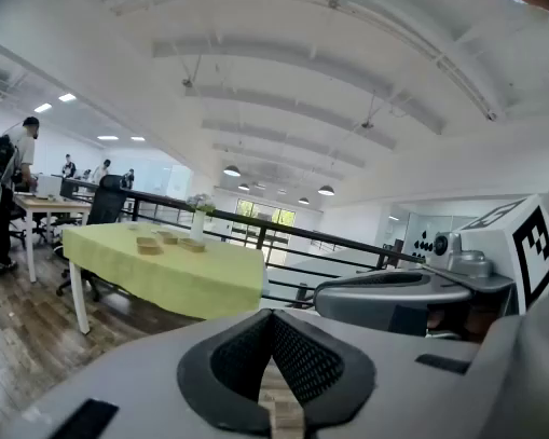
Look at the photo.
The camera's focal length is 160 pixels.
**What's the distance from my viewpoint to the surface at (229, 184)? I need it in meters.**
The surface at (229, 184) lies at roughly 6.240m from the camera.

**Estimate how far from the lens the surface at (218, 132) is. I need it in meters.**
Measured from the camera, the surface at (218, 132) is 4.699m away.

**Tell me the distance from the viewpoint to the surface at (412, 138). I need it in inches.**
The depth of the surface at (412, 138) is 120.1in.

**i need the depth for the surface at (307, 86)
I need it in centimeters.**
Along the camera's viewing axis, the surface at (307, 86) is 278.2cm out.

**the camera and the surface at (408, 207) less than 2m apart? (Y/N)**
N.

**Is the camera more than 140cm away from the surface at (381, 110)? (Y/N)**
Y.

